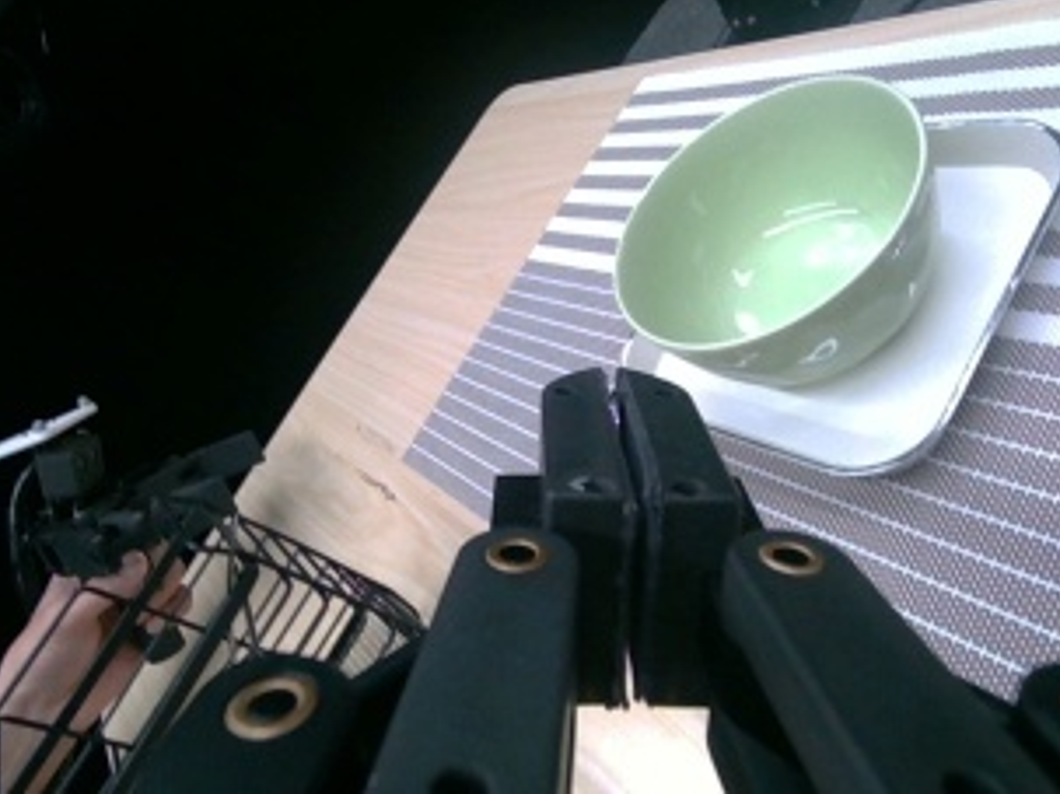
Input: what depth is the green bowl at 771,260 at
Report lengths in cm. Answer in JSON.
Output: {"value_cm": 32.8}
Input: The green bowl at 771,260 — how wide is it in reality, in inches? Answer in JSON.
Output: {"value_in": 4.6}
